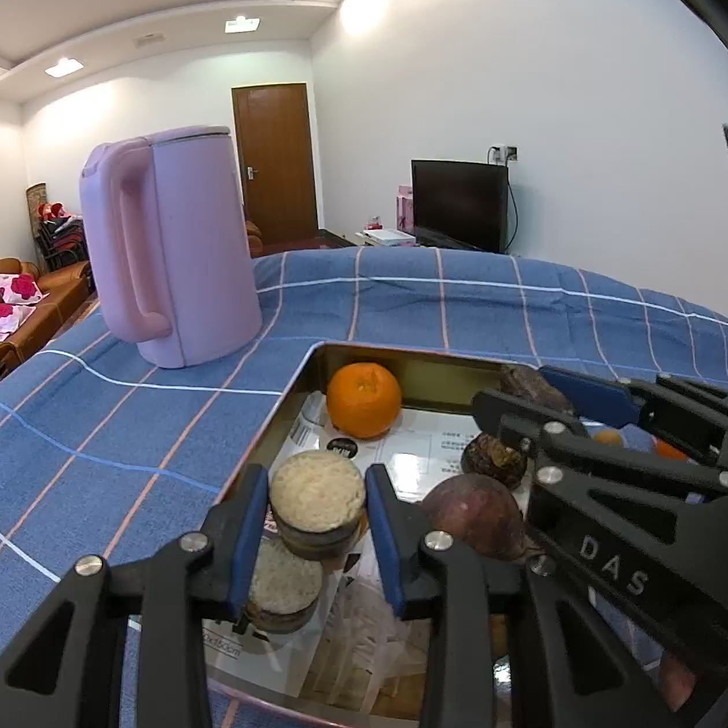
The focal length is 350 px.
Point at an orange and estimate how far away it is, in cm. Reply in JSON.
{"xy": [363, 400], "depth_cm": 19.9}
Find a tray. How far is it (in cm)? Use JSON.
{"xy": [309, 370], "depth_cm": 22.1}
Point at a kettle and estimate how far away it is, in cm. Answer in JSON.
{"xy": [185, 249], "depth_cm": 26.3}
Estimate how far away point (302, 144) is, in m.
3.525
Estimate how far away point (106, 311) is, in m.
0.223
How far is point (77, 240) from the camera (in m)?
2.806
